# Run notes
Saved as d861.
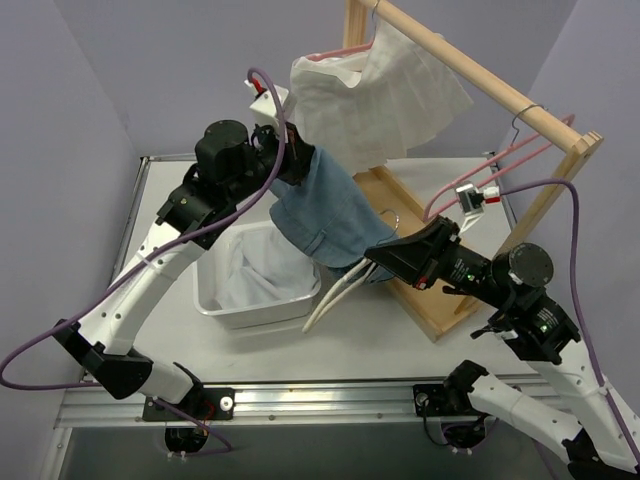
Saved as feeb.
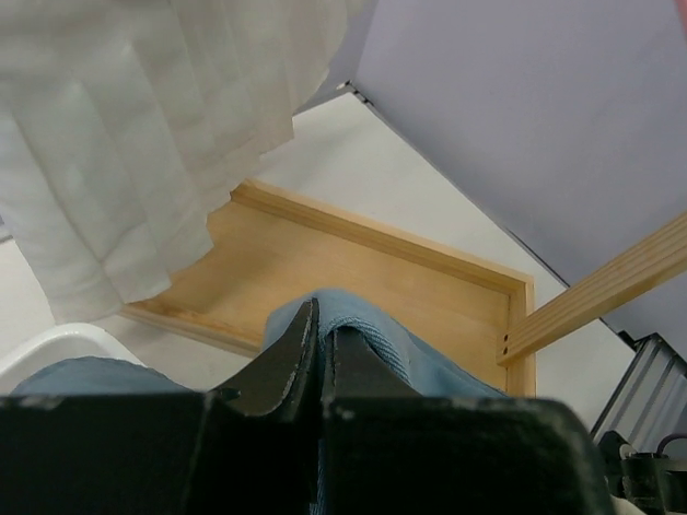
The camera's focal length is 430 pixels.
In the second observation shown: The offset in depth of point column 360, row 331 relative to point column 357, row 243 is -55.7 cm.
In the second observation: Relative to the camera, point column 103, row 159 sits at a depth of 26.8 cm.
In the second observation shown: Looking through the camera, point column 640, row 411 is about 64.3 cm away.
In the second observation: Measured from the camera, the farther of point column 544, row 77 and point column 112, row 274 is point column 544, row 77.
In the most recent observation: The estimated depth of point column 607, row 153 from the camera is 63.5 cm.
